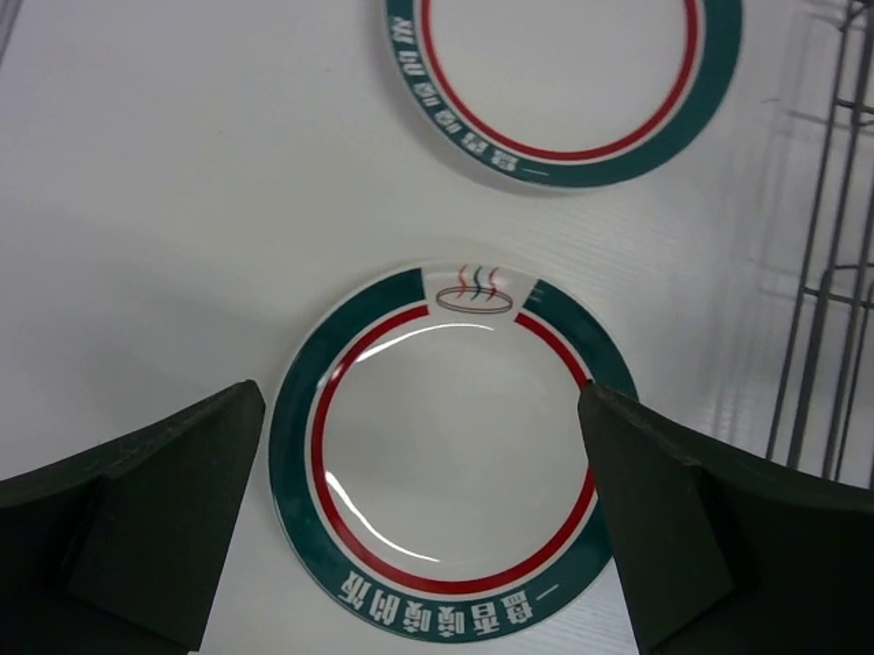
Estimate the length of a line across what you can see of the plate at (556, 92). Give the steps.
True size ~ 17.3 cm
Edges: (413, 93), (724, 93)
Size in pixels = 724 - 413 = 311 px
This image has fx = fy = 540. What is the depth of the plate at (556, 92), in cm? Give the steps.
Distance from the camera = focal length * true size / size in pixels = 540 * 17.3 / 311 = 30.0 cm
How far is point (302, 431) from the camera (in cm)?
27.9
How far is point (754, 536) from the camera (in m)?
0.069
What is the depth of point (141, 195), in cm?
27.9
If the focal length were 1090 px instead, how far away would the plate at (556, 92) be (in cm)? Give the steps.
Distance from the camera = focal length * true size / size in pixels = 1090 * 17.3 / 311 = 60.6 cm
